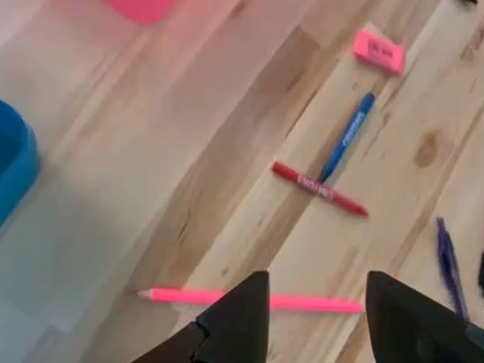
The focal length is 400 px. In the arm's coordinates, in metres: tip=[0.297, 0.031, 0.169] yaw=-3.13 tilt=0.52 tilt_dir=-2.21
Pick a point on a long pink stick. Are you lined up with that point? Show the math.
Long pink stick: pixel (305, 303)
Where the gripper would land: (220, 264)
Error right in the picture ≈ 0.066 m
Error up in the picture ≈ -0.031 m
Picture right, in the arm's axes = (cos(yaw), sin(yaw)) = (cos(-3.13), sin(-3.13)) = (-1.000, -0.012)
Picture up, in the arm's axes = (-sin(yaw), cos(yaw)) = (0.012, -1.000)
Move = error right × picture right + error up × picture up = 0.066 × (-1.000, -0.012) + (-0.031) × (0.012, -1.000) = (-0.066, 0.030) m
Goal = tip + move = (0.297, 0.031) + (-0.066, 0.030) = (0.231, 0.061) m
Distance to move = √((-0.066)² + 0.030²) = 0.072 m
Lined up (within 0.02 m)? 0.072 ≥ 0.02, so no
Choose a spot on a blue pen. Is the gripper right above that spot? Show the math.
Blue pen: pixel (347, 138)
Where the gripper would land: (220, 264)
Error right in the picture ≈ 0.099 m
Error up in the picture ≈ 0.099 m
Picture right, in the arm's axes = (cos(yaw), sin(yaw)) = (cos(-3.13), sin(-3.13)) = (-1.000, -0.012)
Picture up, in the arm's axes = (-sin(yaw), cos(yaw)) = (0.012, -1.000)
Move = error right × picture right + error up × picture up = 0.099 × (-1.000, -0.012) + 0.099 × (0.012, -1.000) = (-0.098, -0.100) m
Goal = tip + move = (0.297, 0.031) + (-0.098, -0.100) = (0.199, -0.069) m
Distance to move = √((-0.098)² + (-0.100)²) = 0.140 m
Lined up (within 0.02 m)? 0.140 ≥ 0.02, so no
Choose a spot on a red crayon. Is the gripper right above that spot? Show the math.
Red crayon: pixel (320, 190)
Where the gripper would land: (220, 264)
Error right in the picture ≈ 0.077 m
Error up in the picture ≈ 0.056 m
Picture right, in the arm's axes = (cos(yaw), sin(yaw)) = (cos(-3.13), sin(-3.13)) = (-1.000, -0.012)
Picture up, in the arm's axes = (-sin(yaw), cos(yaw)) = (0.012, -1.000)
Move = error right × picture right + error up × picture up = 0.077 × (-1.000, -0.012) + 0.056 × (0.012, -1.000) = (-0.076, -0.057) m
Goal = tip + move = (0.297, 0.031) + (-0.076, -0.057) = (0.221, -0.026) m
Distance to move = √((-0.076)² + (-0.057)²) = 0.095 m
Lined up (within 0.02 m)? 0.095 ≥ 0.02, so no
